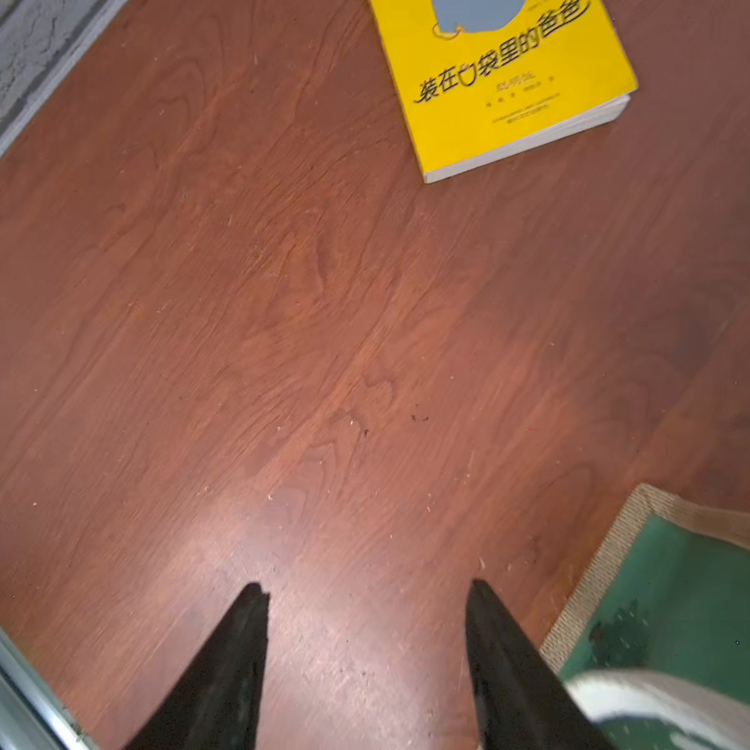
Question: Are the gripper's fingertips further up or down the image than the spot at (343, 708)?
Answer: up

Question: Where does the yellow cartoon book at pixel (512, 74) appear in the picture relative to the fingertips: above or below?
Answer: above

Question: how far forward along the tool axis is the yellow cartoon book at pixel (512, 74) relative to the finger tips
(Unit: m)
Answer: 0.274m

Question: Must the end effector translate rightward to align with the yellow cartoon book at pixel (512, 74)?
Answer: yes

